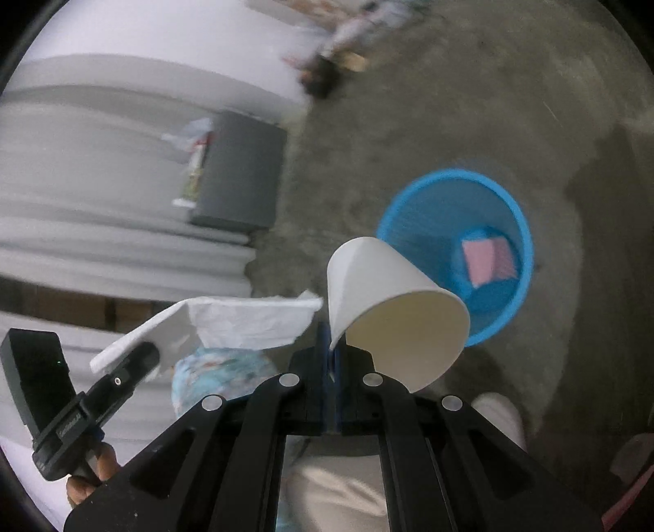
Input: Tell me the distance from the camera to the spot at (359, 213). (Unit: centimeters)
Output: Around 72.6 cm.
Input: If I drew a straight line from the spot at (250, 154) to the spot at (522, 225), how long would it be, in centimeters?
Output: Around 114.5 cm.
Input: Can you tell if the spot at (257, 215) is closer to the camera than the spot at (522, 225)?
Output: No.
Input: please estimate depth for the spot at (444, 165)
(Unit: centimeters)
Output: Around 52.2 cm.
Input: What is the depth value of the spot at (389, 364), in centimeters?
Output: Around 14.6 cm.
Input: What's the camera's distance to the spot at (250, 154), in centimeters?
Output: Around 105.9 cm.
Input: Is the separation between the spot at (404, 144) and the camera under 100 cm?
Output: Yes.
